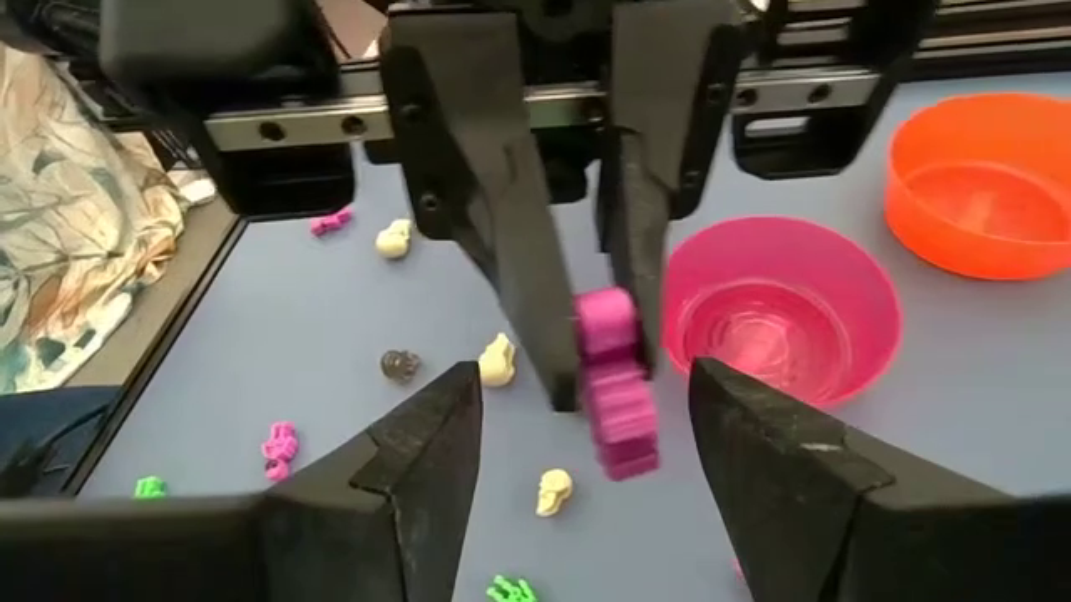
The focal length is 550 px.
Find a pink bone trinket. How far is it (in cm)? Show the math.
Pixel: (611, 383)
Endpoints: (596, 291), (633, 475)
Size in pixels = sqrt((633 - 596)^2 + (475 - 291)^2) = 188 px
Actual size: about 3.4 cm
Distance from the camera = focal length * actual size / size in pixels = 550 * 3.4 / 188 = 9.9 cm
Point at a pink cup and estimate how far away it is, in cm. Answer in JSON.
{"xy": [782, 310], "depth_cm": 32.1}
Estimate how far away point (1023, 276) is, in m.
0.292
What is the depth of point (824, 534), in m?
0.066
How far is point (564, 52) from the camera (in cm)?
13.2
